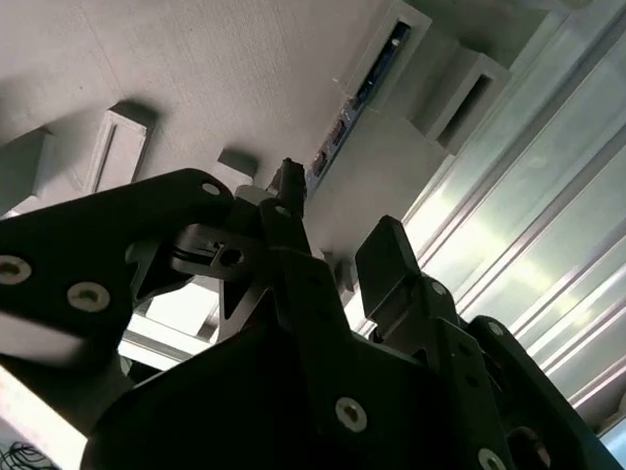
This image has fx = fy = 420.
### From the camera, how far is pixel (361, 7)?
158mm.

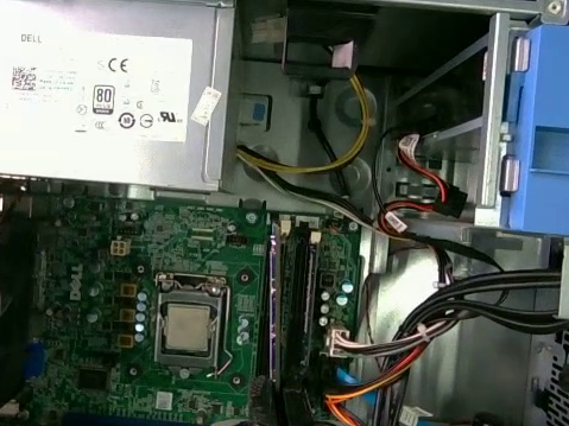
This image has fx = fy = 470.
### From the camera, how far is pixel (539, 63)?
188mm.

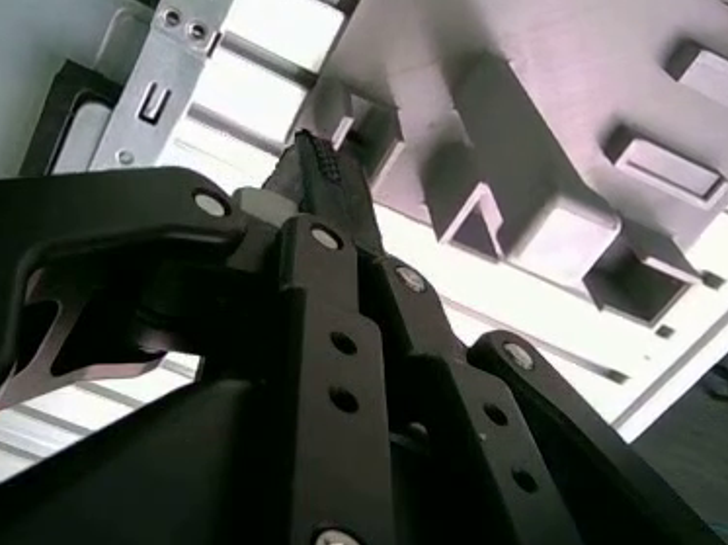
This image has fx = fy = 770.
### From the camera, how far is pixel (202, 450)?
78mm.

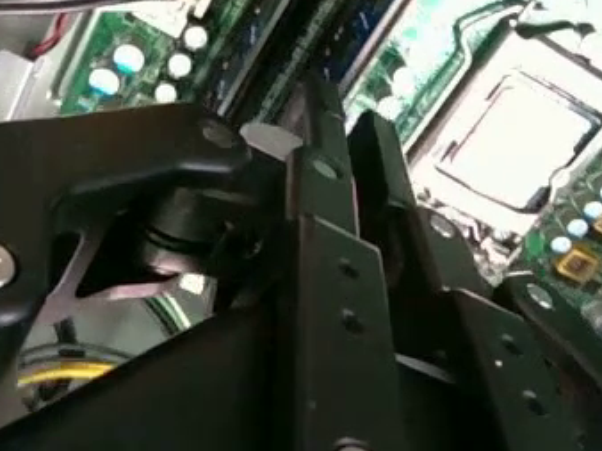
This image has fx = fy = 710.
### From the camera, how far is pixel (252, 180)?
113mm.

